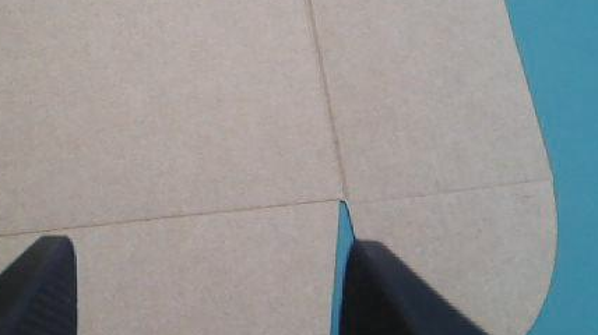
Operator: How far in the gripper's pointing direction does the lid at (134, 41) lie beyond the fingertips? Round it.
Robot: roughly 0.25 metres
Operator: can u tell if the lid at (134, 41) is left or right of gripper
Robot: left
